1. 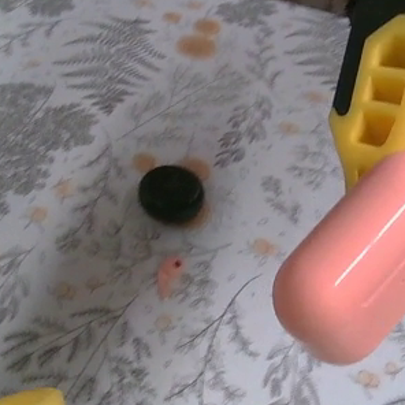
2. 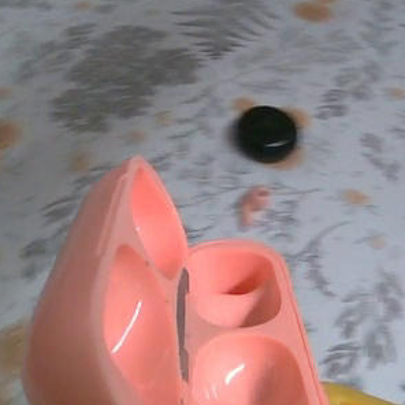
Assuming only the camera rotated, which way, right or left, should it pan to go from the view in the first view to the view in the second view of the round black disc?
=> Left.
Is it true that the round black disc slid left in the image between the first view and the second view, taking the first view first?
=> No.
